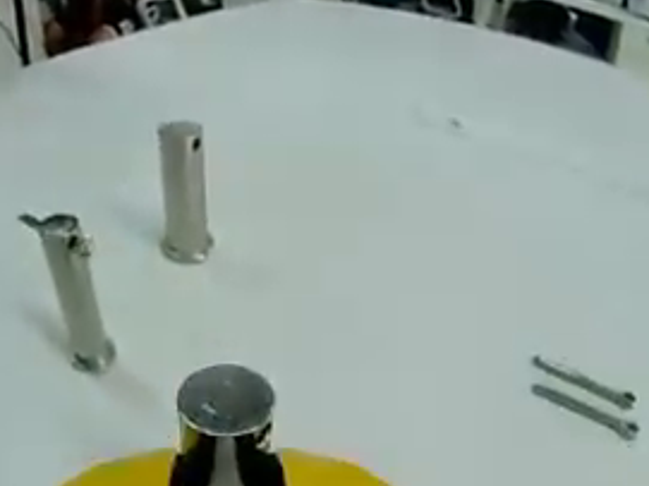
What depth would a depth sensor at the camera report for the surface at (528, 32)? It's 134.2 in away.
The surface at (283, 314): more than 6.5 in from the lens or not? yes
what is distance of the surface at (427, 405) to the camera Approximately 7.1 in.
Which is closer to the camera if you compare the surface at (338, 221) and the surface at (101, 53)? Should be the surface at (338, 221).
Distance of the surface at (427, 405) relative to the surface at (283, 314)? They're about 2.8 in apart.
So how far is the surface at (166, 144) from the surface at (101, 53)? Around 17.8 in.
